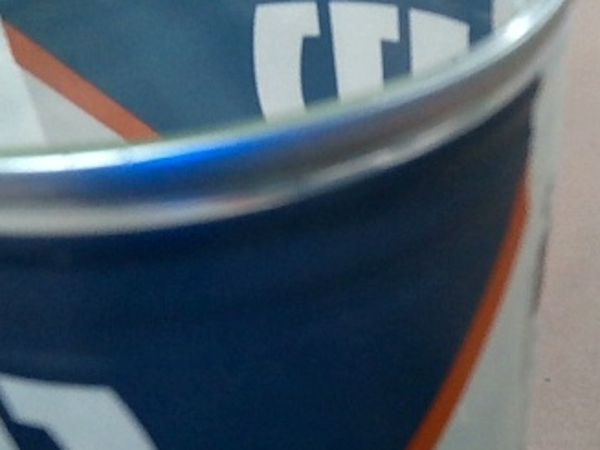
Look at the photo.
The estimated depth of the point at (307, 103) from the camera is 14.3 centimetres.
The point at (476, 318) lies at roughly 8.2 centimetres from the camera.
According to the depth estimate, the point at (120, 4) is 13.8 centimetres from the camera.
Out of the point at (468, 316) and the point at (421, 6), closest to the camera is the point at (468, 316).
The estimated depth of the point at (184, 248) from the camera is 6.5 centimetres.
